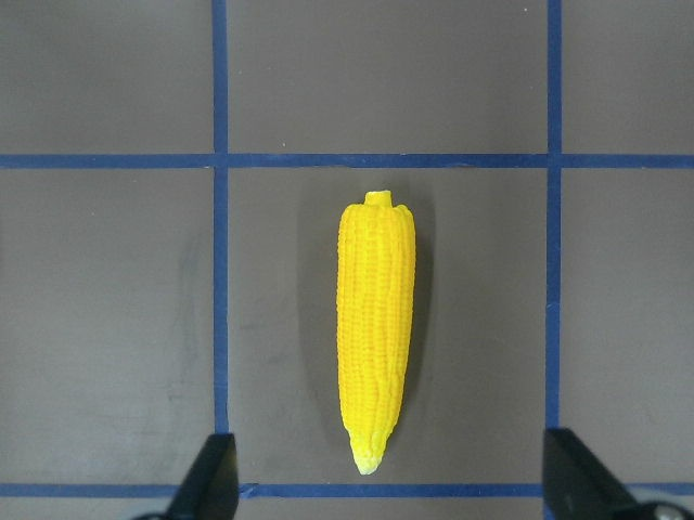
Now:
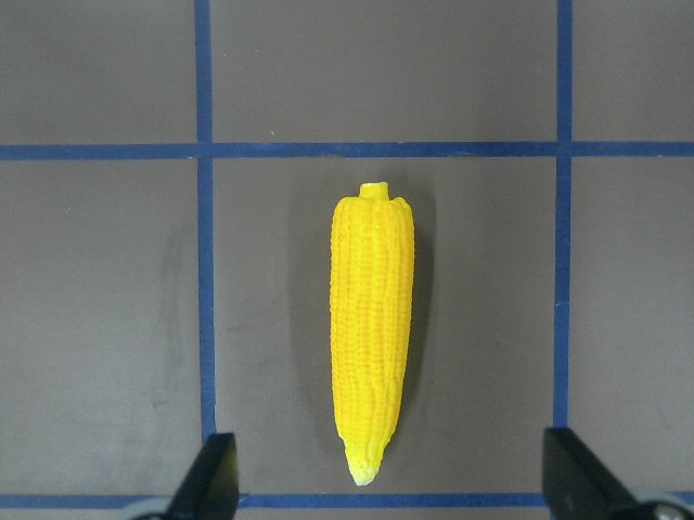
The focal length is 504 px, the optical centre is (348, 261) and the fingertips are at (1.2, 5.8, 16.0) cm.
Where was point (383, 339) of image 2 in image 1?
[386, 336]
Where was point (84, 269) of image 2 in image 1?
[105, 271]
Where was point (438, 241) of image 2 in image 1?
[437, 245]
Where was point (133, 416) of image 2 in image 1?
[150, 409]
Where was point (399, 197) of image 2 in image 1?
[401, 205]
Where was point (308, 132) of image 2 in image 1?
[317, 144]
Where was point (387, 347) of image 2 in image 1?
[390, 343]
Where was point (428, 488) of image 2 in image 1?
[428, 478]
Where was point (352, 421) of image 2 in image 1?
[357, 413]
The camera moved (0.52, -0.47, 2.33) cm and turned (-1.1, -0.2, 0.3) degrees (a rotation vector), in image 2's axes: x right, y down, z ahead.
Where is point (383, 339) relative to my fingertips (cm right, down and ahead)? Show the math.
Match in image 1: (386, 336)
Lens distortion: small
Without the rotation = (386, 336) rotated by (1.1, 0.2, -0.3) degrees = (388, 326)
Parallax in y = 326 - 339 = -13 px
Pixels from centre = 326 - 261 = 65 px
Depth = (focal length × move down - pixels from centre × move ahead) / parallax = (504 × (-0.47) - 65 × 2.33) / (-13) = (-236.88 - 151.45) / (-13) = -388.33 / (-13) = 29.9 cm
Right of the camera = (x - centre x) × depth / focal length = (383 - 348) × 29.9 / 504 = 2.1 cm
Down from the camera = (y - centre y) × depth / focal length = (339 - 261) × 29.9 / 504 = 4.6 cm
From the fingertips = (right, down, depth) - fingertips = (2.1, 4.6, 29.9) - (1.2, 5.8, 16.0) = (0.9, -1.2, 13.9) cm
Would closing now pinch that exact spot? no
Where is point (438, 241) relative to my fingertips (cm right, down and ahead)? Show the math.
Match in image 1: (437, 245)
Lens distortion: small
Without the rotation = (437, 245) rotated by (1.1, 0.2, -0.3) degrees = (439, 235)
Parallax in y = 235 - 241 = -6 px, too small to triangulate
Estimated depth ≈ 33.1 cm
Right of the camera = (x - centre x) × depth / focal length = (438 - 348) × 33.1 / 504 = 5.9 cm
Down from the camera = (y - centre y) × depth / focal length = (241 - 261) × 33.1 / 504 = -1.3 cm
From the fingertips = (right, down, depth) - fingertips = (5.9, -1.3, 33.1) - (1.2, 5.8, 16.0) = (4.7, -7.1, 17.1) cm
Would closing now pinch that exact spot? no
